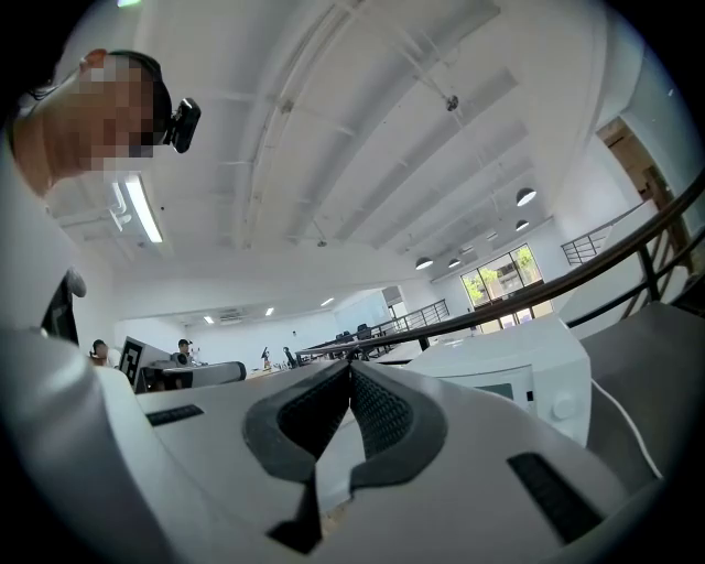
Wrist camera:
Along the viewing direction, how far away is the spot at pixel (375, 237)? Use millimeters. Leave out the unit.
5530
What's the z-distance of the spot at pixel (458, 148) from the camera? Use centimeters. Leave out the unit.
267.6
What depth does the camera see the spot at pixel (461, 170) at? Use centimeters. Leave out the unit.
332.9
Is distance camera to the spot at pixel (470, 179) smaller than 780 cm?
yes
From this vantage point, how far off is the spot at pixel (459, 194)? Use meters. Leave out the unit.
4.033
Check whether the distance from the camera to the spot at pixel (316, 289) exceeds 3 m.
yes
